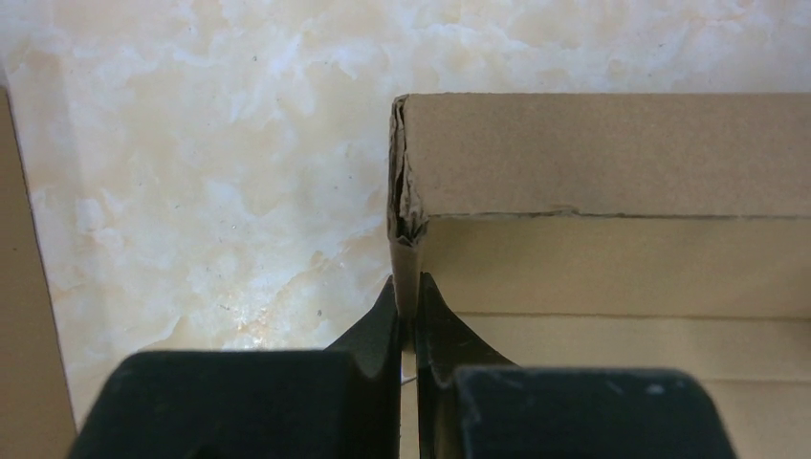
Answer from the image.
(1) What is the lateral distance, with direction, from the gripper tips to the plain brown corrugated paper box at pixel [37, 430]? (Unit: cm)
Solution: Left: 16.0cm
(2) I want to know how far the plain brown corrugated paper box at pixel [37, 430] is from the camera. (Unit: cm)
Solution: Approx. 17.5cm
